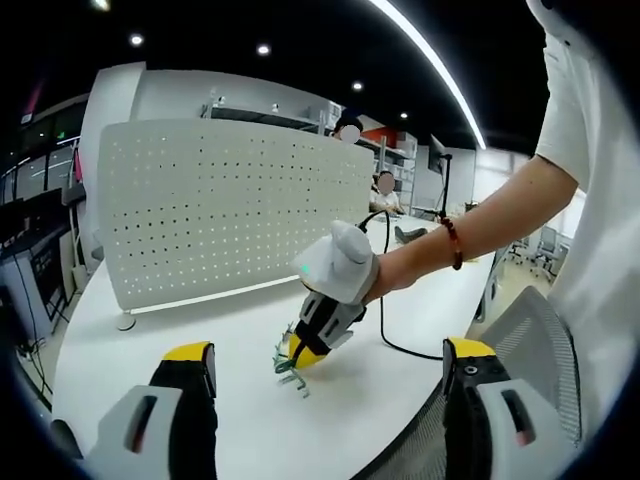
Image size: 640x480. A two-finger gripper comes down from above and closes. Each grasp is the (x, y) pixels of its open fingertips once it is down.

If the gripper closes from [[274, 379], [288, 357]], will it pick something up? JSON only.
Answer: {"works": true}

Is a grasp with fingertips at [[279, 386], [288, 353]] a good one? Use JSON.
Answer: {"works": true}

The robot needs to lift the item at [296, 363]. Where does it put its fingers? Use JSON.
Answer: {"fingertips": [[280, 386], [300, 357]]}

